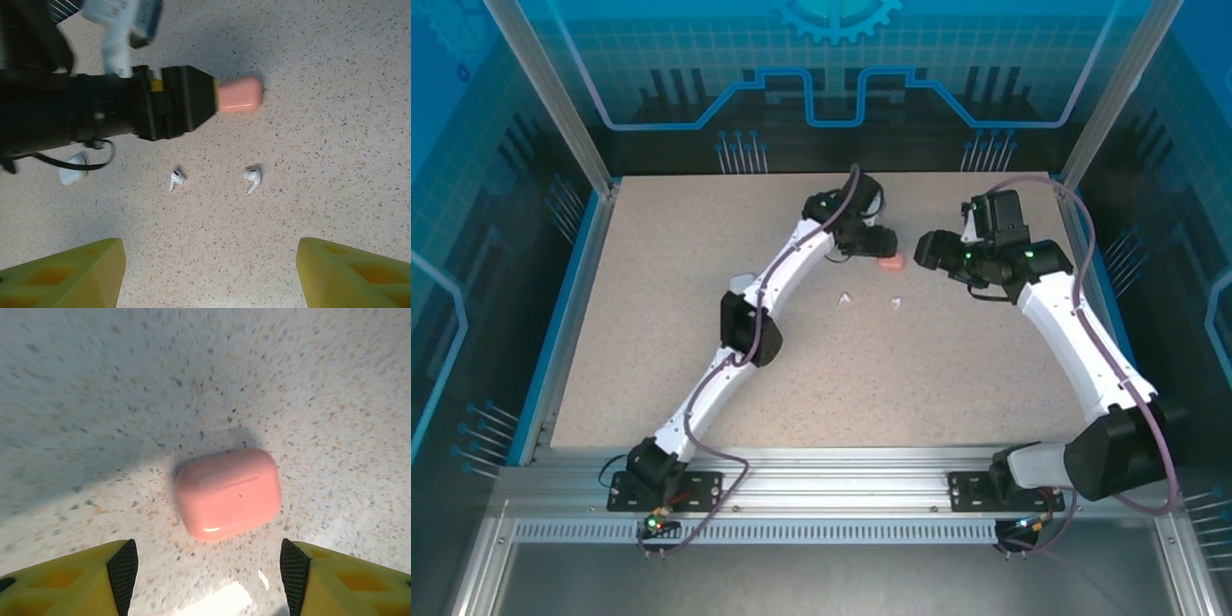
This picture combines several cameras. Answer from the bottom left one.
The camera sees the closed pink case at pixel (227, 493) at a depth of 129 millimeters.
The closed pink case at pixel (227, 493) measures 59 millimeters across.
